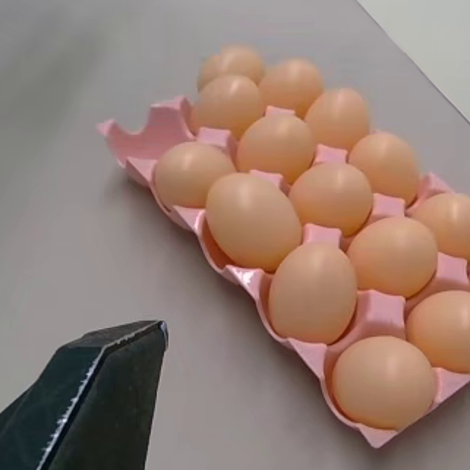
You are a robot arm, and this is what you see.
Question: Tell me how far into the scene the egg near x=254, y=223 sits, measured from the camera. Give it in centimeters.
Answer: roughly 26.3 centimeters

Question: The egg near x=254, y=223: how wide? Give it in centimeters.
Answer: roughly 4.8 centimeters

